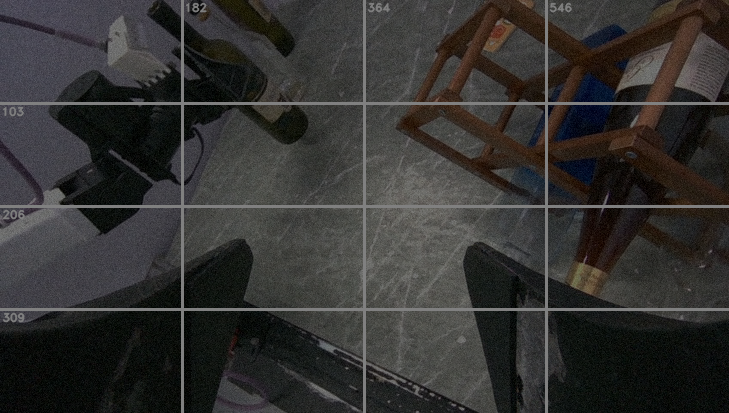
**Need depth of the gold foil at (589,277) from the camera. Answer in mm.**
318

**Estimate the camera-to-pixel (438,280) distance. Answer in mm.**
519

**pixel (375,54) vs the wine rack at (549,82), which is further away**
pixel (375,54)

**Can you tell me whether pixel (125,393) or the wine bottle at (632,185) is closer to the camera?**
pixel (125,393)

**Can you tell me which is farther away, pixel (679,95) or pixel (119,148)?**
pixel (119,148)

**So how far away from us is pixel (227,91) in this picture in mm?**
501

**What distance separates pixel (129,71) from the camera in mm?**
450

